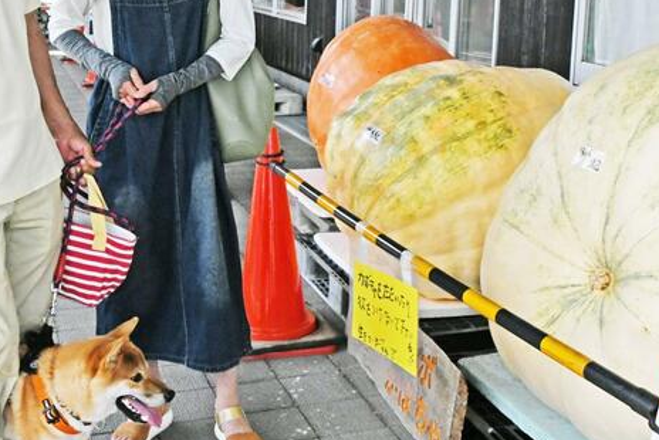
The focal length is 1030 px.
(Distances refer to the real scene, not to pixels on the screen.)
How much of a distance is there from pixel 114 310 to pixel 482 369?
48.7 inches

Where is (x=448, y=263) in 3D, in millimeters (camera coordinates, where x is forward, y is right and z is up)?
(3915, 446, -161)

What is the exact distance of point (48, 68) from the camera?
123 inches

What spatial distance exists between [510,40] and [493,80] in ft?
7.41

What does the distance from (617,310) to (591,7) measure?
333cm

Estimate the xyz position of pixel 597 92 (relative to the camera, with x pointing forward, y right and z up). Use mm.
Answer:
(3041, 793, 376)

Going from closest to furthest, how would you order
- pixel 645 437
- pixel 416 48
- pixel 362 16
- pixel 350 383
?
pixel 645 437, pixel 350 383, pixel 416 48, pixel 362 16

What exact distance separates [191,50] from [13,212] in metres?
0.81

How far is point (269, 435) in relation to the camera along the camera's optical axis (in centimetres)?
372

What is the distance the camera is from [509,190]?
10.5ft

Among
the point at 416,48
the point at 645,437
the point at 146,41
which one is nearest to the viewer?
the point at 645,437

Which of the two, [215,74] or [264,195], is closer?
[215,74]

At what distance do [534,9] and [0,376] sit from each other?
4054mm

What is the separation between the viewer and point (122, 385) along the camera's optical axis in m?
2.92

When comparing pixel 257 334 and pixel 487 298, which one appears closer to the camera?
pixel 487 298

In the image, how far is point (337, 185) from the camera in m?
4.23

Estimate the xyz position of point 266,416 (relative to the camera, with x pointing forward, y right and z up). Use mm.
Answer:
(3857, -231, -716)

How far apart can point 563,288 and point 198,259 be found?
4.05 feet

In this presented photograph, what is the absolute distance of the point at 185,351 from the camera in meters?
3.54

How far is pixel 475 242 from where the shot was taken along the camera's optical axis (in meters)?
3.87

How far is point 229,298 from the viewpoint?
3507 mm

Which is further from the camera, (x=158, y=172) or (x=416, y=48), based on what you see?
(x=416, y=48)

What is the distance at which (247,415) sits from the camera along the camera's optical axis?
3.88 m
